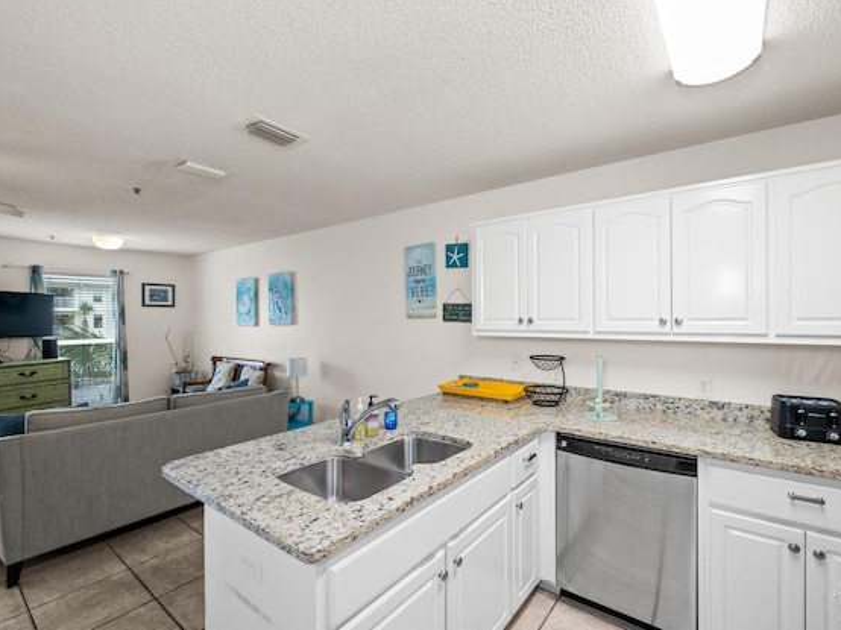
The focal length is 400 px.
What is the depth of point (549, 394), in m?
2.576
